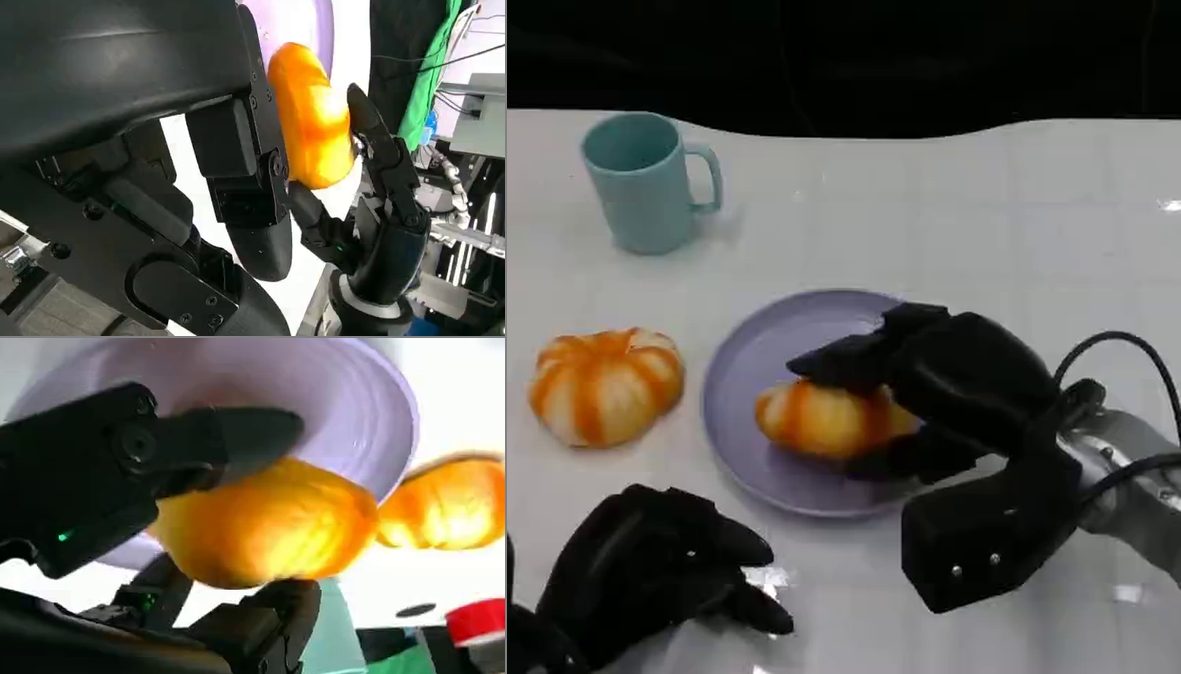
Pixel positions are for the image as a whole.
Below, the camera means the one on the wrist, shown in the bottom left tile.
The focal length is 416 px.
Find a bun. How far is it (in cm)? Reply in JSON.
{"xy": [450, 502], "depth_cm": 25.6}
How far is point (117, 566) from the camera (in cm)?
26.7
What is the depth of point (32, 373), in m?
0.159
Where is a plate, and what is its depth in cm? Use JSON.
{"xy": [313, 376], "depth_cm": 17.5}
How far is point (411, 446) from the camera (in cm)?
19.2
